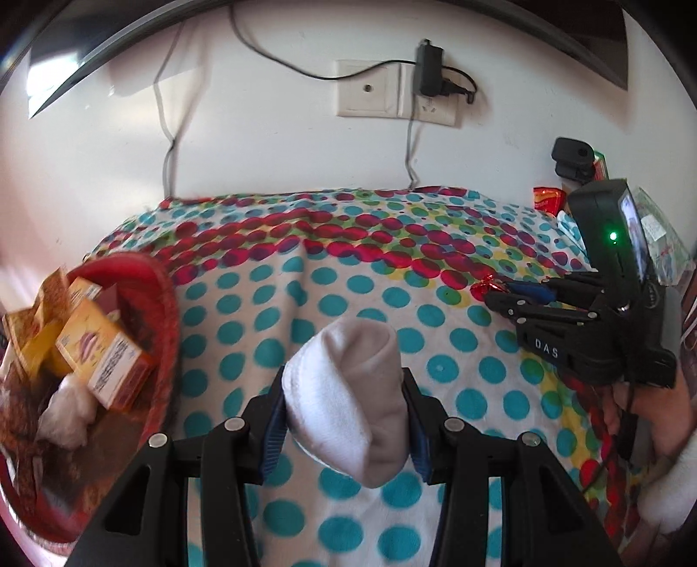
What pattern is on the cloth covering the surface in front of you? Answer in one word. Dots
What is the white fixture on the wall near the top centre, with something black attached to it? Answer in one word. Outlet
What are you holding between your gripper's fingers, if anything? A rolled-up white cloth item, like a sock
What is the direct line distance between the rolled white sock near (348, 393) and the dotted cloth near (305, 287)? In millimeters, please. 169 millimeters.
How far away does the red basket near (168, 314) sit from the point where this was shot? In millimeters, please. 162 millimeters.
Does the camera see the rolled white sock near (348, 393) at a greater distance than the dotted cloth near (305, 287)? No.
